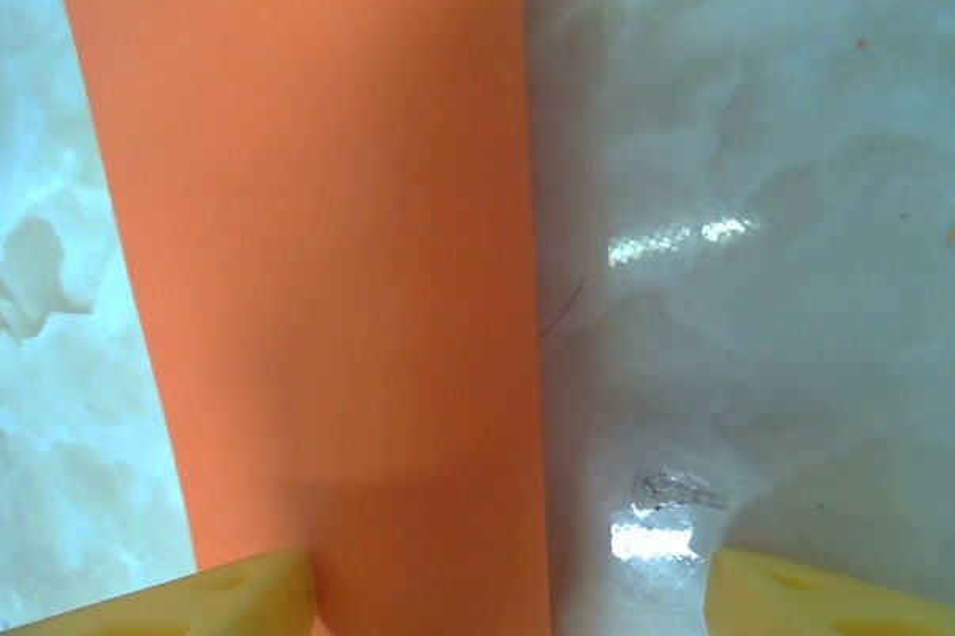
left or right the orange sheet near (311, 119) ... Left
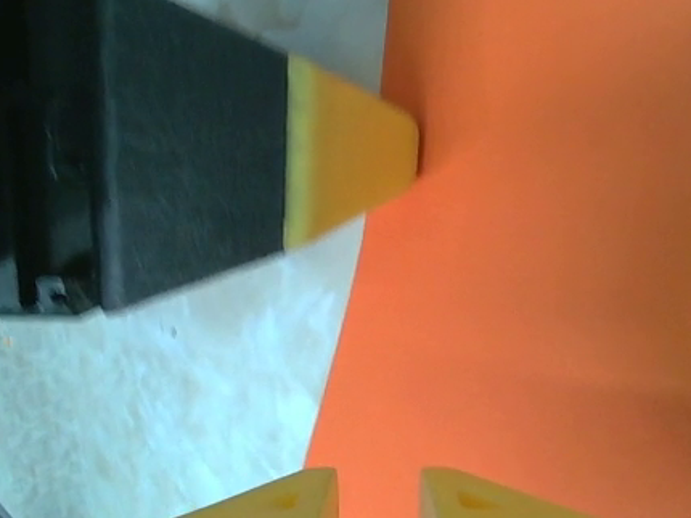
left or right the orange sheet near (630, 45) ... Right
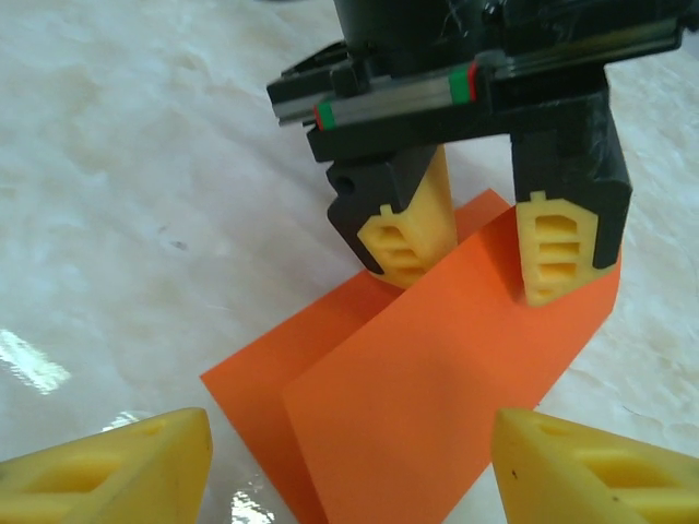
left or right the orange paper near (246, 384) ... Left
